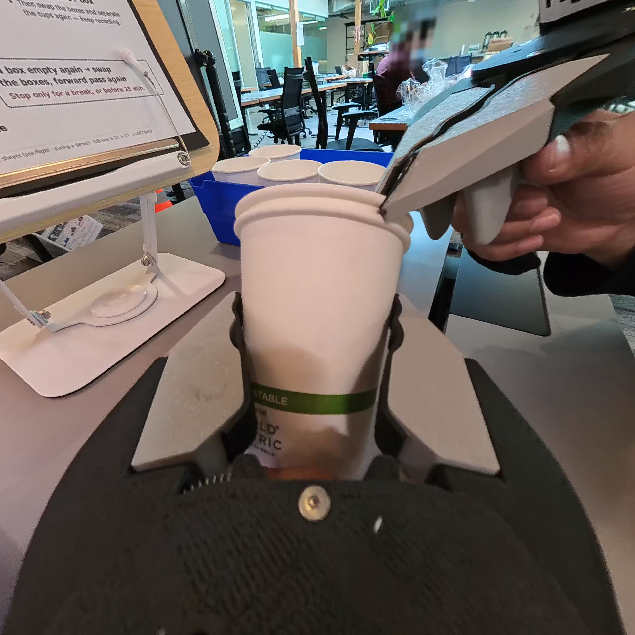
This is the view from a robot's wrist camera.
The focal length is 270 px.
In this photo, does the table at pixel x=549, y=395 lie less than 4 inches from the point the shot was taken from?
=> No.
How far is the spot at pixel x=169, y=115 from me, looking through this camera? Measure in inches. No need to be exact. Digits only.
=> 10
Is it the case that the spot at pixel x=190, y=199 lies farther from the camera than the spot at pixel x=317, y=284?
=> Yes.
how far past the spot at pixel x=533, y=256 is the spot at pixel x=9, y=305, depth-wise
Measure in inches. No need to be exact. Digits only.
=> 7
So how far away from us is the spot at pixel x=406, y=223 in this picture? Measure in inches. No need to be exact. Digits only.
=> 4
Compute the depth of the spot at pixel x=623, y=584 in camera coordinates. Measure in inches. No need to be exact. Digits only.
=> 6
